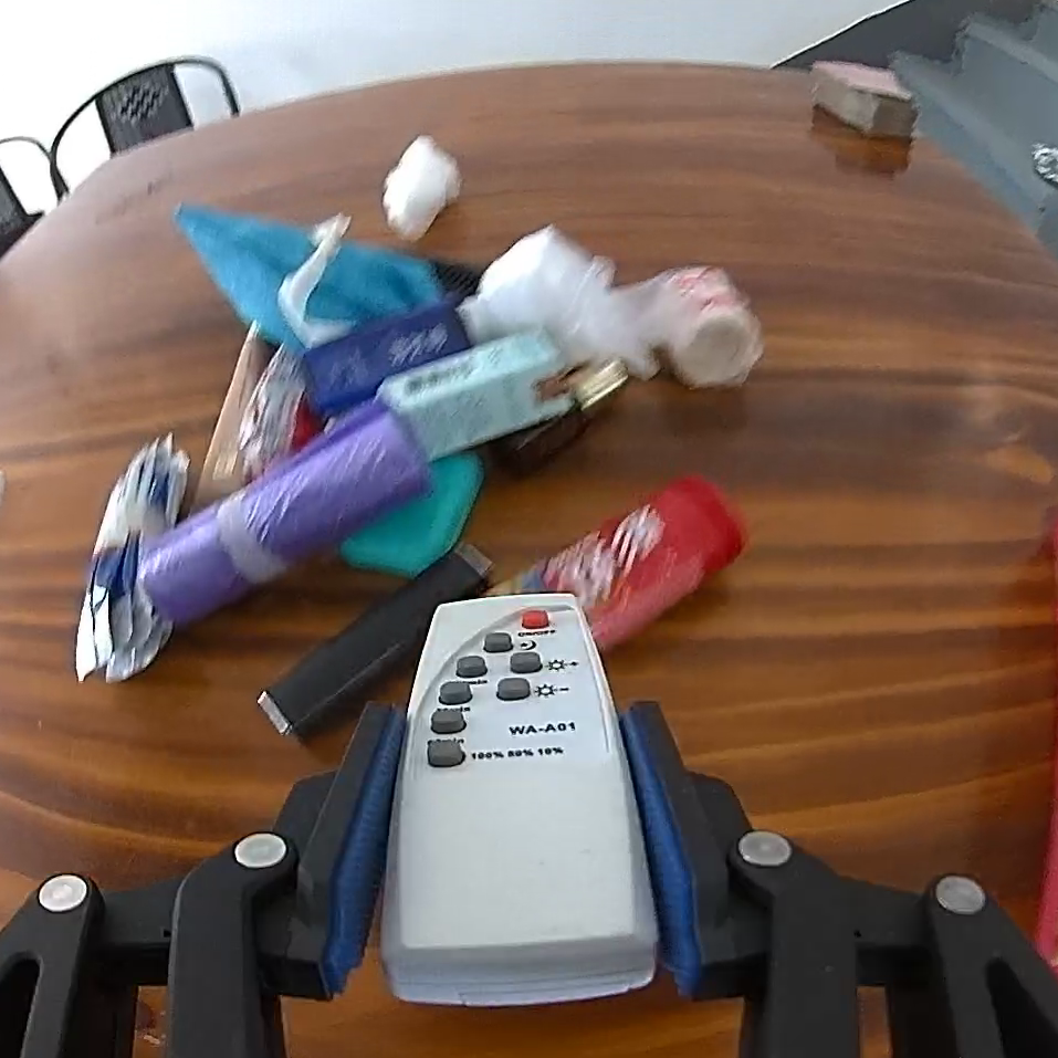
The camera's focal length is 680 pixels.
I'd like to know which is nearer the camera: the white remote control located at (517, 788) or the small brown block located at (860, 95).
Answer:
The white remote control
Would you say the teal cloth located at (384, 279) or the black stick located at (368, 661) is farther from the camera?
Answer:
The teal cloth
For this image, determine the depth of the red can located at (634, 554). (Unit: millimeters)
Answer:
Around 199 millimeters
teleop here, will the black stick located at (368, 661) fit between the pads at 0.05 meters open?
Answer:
Yep
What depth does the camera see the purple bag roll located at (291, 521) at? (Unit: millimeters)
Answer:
Around 210 millimeters
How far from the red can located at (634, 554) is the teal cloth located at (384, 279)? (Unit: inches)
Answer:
Around 6.3 inches
